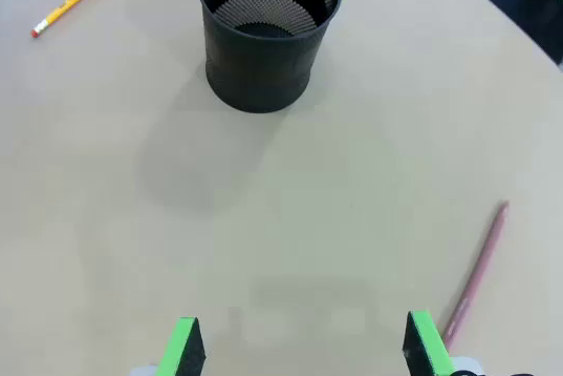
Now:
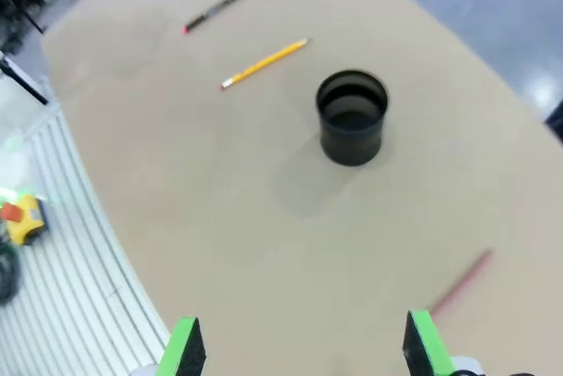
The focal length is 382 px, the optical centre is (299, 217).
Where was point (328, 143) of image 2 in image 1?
[229, 73]
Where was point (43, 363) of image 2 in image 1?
out of view
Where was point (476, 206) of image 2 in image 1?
[471, 139]
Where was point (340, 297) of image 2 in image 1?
[312, 337]
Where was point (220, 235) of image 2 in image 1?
[78, 286]
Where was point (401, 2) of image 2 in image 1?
out of view
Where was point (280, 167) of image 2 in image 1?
[148, 138]
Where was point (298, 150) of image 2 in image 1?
[173, 102]
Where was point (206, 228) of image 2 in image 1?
[51, 278]
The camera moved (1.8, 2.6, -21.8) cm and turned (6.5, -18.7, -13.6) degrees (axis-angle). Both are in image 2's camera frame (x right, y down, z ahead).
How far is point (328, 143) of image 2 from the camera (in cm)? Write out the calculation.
Same point in image 1: (229, 73)
Lens distortion: too large to triangulate
Depth ~ 46.2 cm
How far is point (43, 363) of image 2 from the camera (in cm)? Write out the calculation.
Same point in image 1: out of view, so can't triangulate
Depth ~ 61.2 cm
